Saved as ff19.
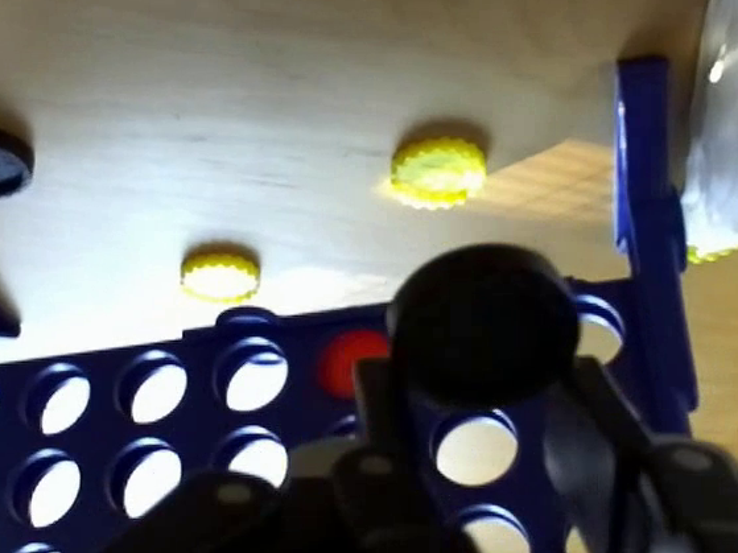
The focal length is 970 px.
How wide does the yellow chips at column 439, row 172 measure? Around 1.3 inches
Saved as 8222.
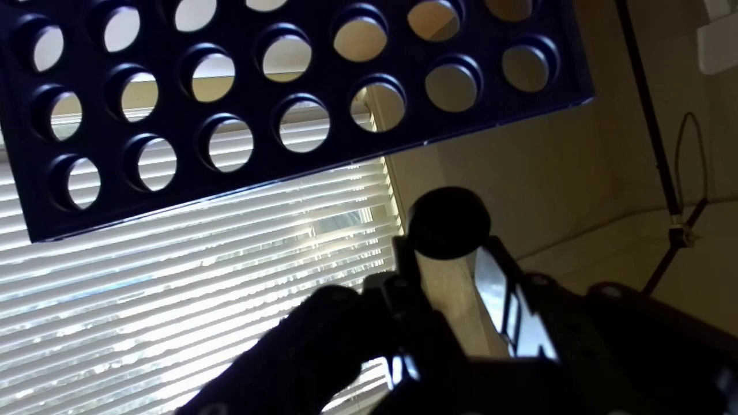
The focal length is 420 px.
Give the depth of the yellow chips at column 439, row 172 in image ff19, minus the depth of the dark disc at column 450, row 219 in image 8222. 6.0 inches
